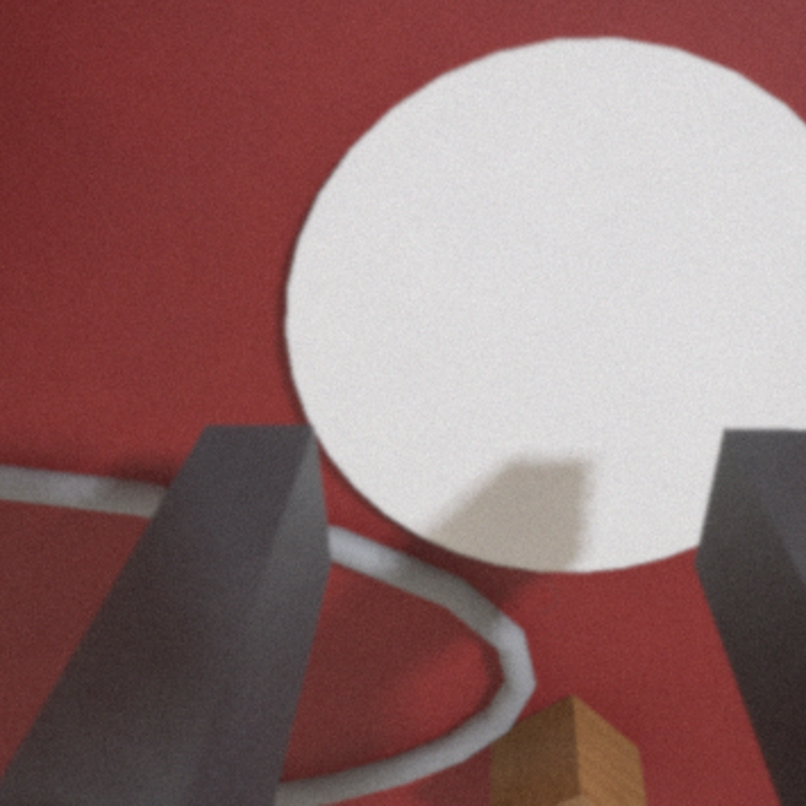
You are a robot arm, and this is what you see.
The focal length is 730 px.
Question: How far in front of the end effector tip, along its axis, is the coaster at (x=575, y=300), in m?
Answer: About 0.03 m.

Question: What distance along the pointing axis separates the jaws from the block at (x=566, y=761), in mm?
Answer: Estimated 16 mm.

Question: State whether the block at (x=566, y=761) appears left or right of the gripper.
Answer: I'm going with right.

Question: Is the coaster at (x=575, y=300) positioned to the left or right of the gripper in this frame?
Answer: Hmm, right.

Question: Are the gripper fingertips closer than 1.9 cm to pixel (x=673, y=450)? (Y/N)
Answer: N

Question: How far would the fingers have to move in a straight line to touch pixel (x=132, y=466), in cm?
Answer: approx 9 cm

